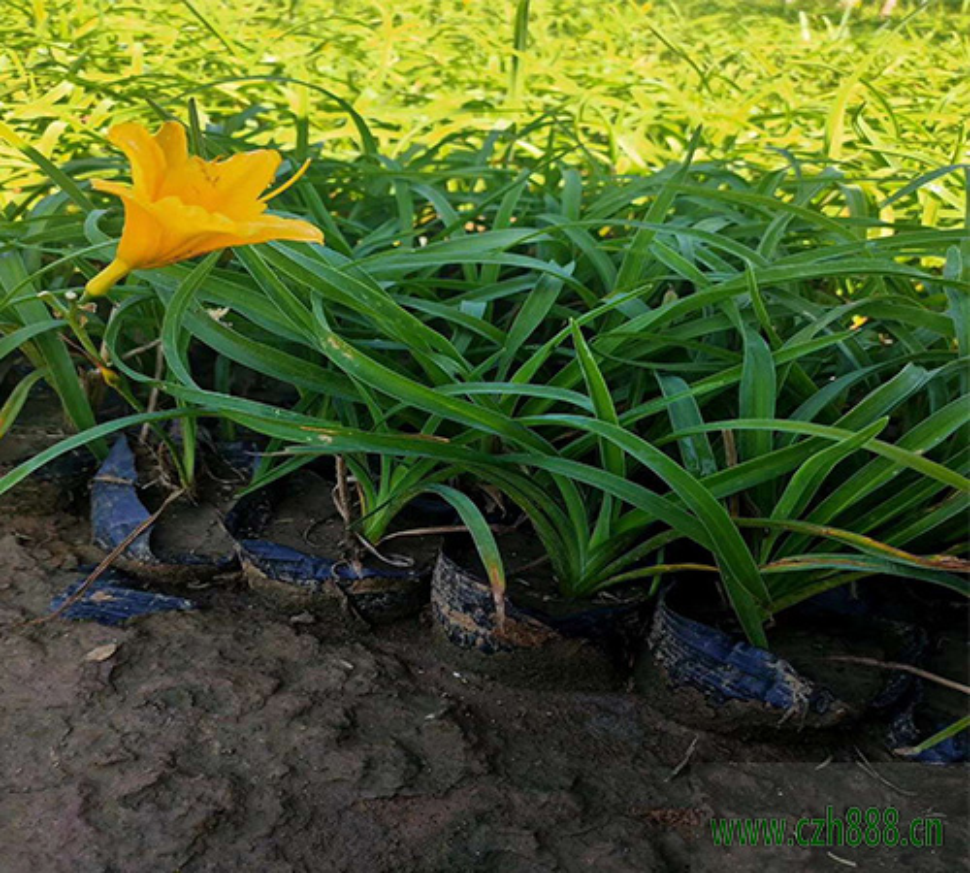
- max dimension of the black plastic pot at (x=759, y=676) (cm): 12.1
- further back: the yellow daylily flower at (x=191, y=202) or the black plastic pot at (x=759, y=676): black plastic pot
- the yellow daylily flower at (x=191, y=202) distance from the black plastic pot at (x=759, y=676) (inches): 12.8
